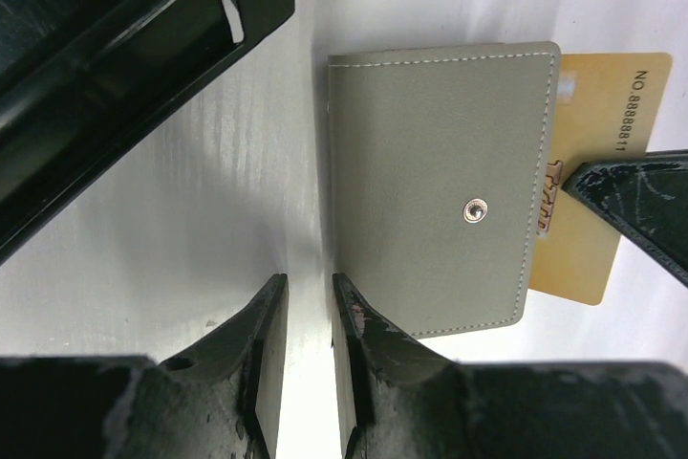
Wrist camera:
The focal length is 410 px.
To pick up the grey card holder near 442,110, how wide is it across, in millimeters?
Approximately 73 millimetres.
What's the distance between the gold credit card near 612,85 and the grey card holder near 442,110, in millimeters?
Approximately 55 millimetres.
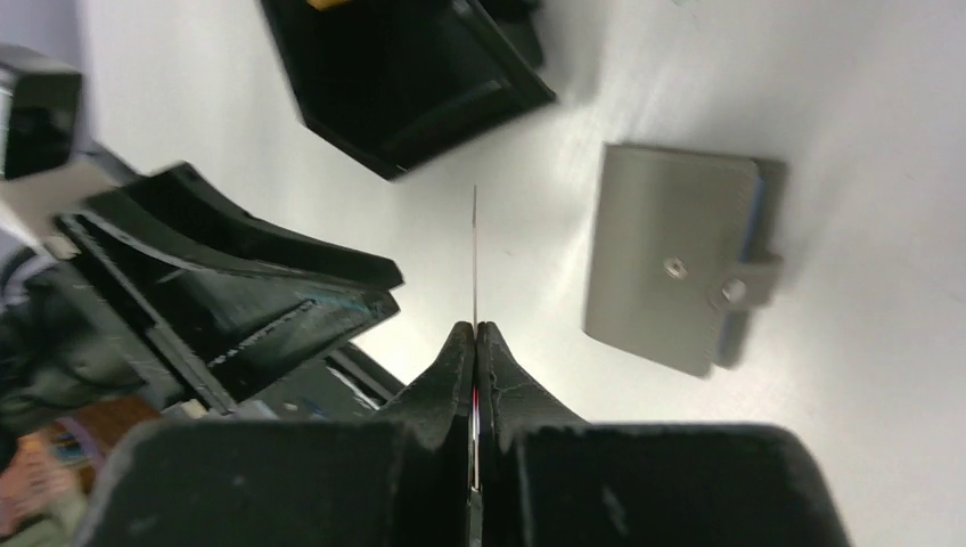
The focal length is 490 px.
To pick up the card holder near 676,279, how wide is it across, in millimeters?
Approximately 87 millimetres.
